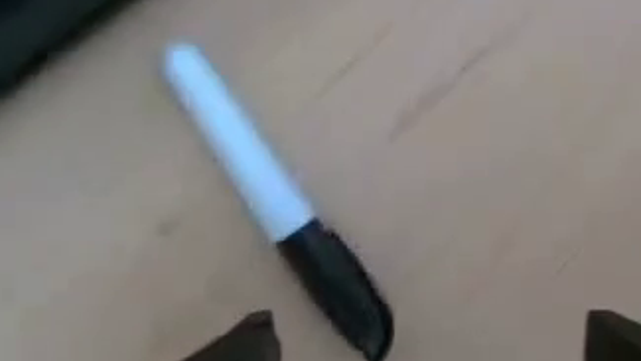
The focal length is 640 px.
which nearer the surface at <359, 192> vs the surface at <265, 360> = the surface at <265, 360>
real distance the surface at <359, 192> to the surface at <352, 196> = 2 millimeters
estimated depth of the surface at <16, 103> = 155 millimeters
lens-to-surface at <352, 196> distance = 165 millimeters
